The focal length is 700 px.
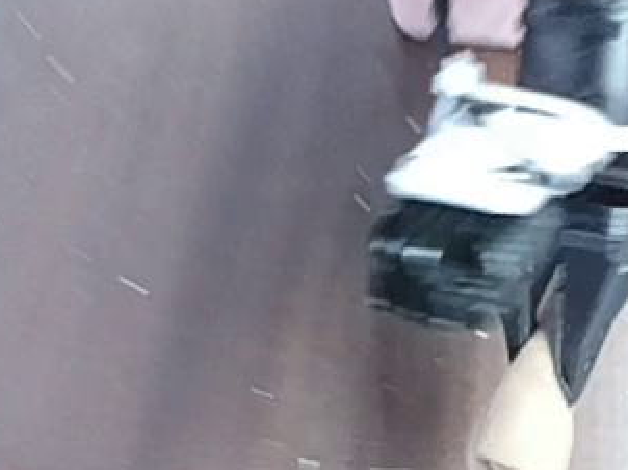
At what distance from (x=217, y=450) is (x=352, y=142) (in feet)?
0.70

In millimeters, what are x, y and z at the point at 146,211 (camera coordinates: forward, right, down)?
(468, -114, -17)

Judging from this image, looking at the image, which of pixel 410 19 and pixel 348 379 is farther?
pixel 410 19

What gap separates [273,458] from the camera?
36.7 cm

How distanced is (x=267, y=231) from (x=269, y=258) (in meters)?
0.02

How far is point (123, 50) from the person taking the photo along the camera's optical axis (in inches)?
21.92

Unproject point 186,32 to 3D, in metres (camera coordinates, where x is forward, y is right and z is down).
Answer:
(0.552, -0.106, -0.165)

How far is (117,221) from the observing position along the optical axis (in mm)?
469

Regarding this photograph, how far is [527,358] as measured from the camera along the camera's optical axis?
24.3 centimetres

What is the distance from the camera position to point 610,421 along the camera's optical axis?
33.8cm

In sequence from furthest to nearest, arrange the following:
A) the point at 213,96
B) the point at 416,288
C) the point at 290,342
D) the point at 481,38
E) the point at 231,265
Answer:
the point at 213,96 → the point at 481,38 → the point at 231,265 → the point at 290,342 → the point at 416,288

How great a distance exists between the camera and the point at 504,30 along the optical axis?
451mm

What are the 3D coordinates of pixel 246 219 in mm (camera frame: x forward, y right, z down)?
(447, -43, -10)

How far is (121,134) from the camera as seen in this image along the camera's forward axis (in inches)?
20.06

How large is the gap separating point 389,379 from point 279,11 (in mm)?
313

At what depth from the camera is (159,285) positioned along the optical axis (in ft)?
1.43

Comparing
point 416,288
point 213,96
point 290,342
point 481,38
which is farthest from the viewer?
point 213,96

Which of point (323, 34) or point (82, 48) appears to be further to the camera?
point (82, 48)

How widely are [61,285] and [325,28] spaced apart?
269 mm

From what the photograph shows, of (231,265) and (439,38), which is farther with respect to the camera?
(439,38)

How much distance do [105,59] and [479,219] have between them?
47.0 centimetres

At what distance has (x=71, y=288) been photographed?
17.75 inches

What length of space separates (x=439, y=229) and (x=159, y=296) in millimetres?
301
